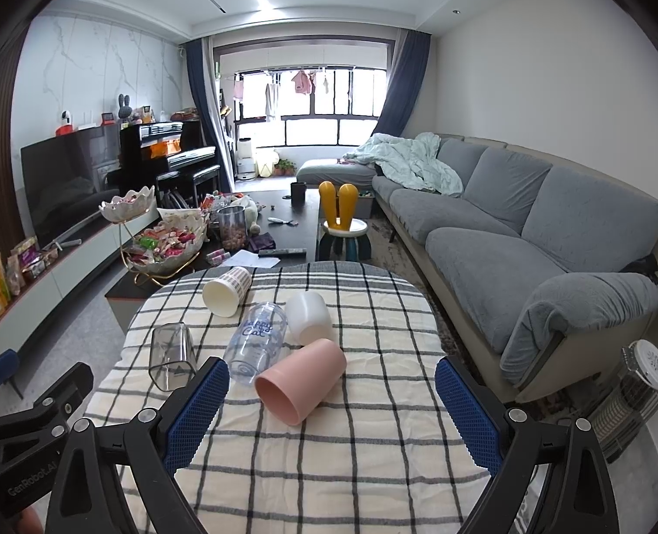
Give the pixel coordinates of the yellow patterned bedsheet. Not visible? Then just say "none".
none
Which sits in front relative to the camera, point column 193, row 196 or the pink cup? Not visible? Then just say "none".
the pink cup
